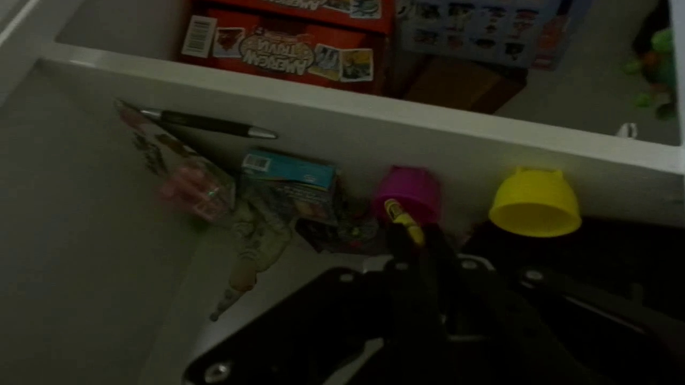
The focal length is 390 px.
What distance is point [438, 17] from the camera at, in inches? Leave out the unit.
17.8
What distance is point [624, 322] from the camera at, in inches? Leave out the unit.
3.9
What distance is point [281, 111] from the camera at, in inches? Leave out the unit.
12.4
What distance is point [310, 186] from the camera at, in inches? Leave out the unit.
14.0
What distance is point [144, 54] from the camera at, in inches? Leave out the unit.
18.5
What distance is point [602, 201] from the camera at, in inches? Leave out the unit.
11.9
